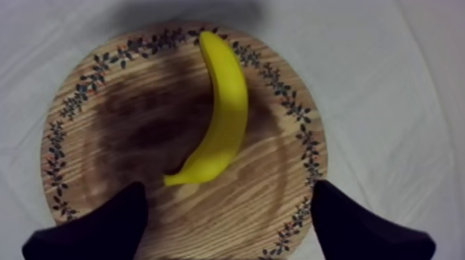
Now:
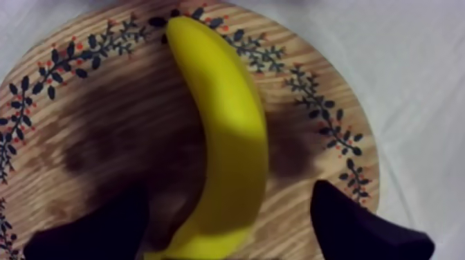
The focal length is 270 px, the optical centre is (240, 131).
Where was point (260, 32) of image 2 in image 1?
[247, 44]
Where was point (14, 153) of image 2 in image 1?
[85, 99]
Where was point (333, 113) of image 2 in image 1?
[289, 93]
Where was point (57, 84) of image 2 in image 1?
[127, 59]
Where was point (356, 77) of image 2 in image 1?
[307, 75]
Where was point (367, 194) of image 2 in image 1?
[317, 153]
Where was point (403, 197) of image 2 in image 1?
[351, 167]
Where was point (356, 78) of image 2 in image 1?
[306, 75]
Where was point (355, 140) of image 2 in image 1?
[305, 112]
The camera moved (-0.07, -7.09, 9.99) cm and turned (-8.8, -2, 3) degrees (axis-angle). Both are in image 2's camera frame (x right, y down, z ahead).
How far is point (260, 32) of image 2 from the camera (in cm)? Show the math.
Same point in image 1: (247, 44)
Lens distortion: too large to triangulate
Estimated depth ≈ 13.7 cm
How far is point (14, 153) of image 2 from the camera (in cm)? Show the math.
Same point in image 1: (85, 99)
Lens distortion: too large to triangulate
Estimated depth ≈ 12.4 cm
